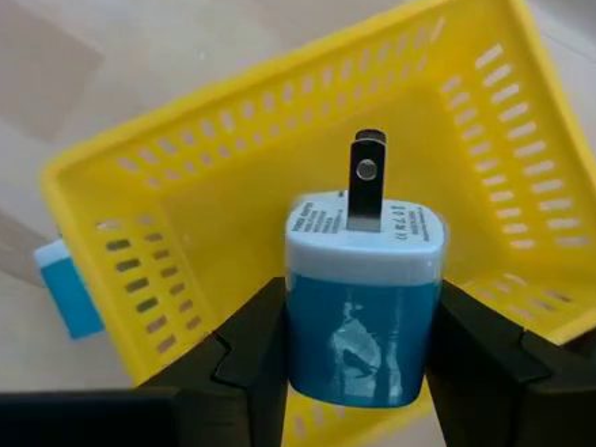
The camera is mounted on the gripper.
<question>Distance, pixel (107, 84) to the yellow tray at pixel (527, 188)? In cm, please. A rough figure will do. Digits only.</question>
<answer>17</answer>
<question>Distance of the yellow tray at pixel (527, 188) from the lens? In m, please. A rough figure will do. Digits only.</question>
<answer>0.16</answer>
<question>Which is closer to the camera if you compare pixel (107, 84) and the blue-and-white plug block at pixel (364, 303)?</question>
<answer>blue-and-white plug block at pixel (364, 303)</answer>
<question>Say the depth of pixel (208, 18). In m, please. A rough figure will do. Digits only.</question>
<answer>0.19</answer>
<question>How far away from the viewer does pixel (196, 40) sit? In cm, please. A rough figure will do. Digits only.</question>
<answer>19</answer>
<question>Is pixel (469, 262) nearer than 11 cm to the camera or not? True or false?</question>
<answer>False.</answer>
